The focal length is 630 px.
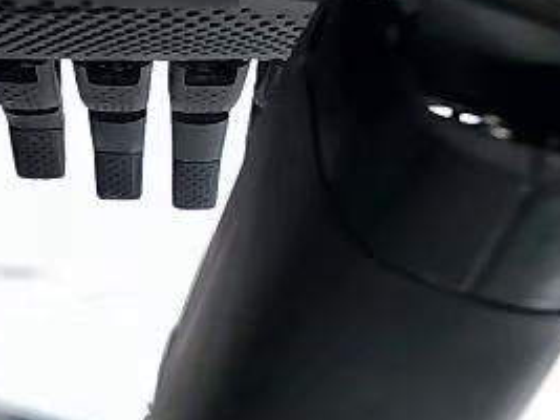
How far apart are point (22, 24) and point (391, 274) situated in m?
0.055

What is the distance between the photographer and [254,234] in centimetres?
6.7

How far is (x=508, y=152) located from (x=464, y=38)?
10 mm

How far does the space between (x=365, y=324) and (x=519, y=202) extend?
0.017 meters

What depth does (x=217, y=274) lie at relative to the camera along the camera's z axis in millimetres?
74

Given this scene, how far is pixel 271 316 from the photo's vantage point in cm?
6.7

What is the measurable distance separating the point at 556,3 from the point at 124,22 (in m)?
0.049

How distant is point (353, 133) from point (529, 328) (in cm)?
2.4

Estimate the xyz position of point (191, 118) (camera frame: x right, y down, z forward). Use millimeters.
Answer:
(-21, -23, 156)

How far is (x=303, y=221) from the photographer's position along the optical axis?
0.062 m

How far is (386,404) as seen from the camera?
67mm

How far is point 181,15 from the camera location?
82 millimetres

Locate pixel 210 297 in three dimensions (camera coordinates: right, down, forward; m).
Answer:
(-0.008, 0.010, 0.075)

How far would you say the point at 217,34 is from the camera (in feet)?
0.296

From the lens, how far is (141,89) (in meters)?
0.139

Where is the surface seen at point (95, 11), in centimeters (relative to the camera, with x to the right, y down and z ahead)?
(-2.2, -2.4, 7.5)

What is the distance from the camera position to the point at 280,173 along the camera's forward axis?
0.212ft
